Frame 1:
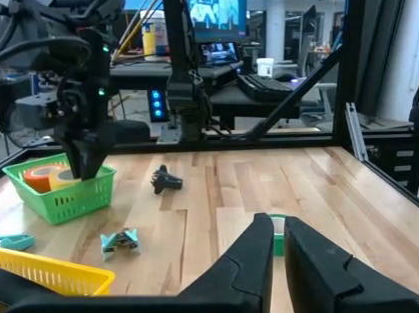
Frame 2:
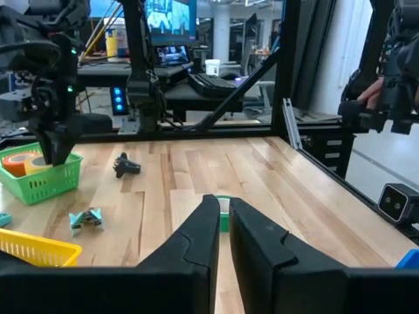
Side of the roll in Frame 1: left.
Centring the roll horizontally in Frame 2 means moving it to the right.
